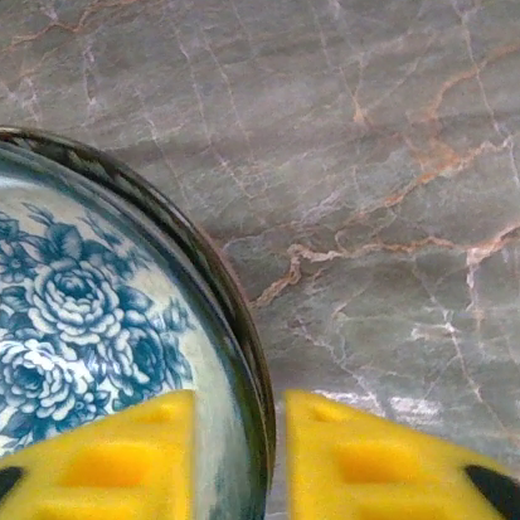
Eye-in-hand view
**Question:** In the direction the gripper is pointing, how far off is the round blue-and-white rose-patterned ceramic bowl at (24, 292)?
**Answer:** 0.044 meters forward.

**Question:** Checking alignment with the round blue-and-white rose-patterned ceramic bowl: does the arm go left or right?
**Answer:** It's left for the round blue-and-white rose-patterned ceramic bowl.

